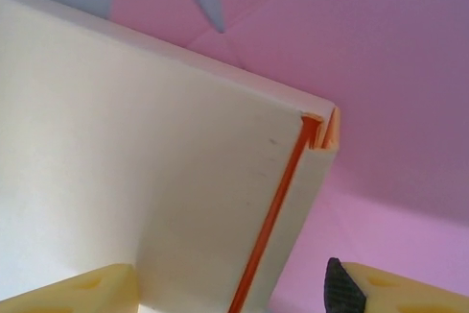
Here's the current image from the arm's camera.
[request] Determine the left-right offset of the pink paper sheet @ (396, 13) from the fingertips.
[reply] Should be 0.045 meters right.
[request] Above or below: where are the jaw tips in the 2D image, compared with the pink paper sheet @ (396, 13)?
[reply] In the 2D image, the jaw tips are below the pink paper sheet @ (396, 13).
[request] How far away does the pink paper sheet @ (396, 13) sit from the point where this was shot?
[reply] 0.102 meters from the camera.
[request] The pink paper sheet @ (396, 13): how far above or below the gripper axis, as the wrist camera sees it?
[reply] A correction of 0.058 meters up.
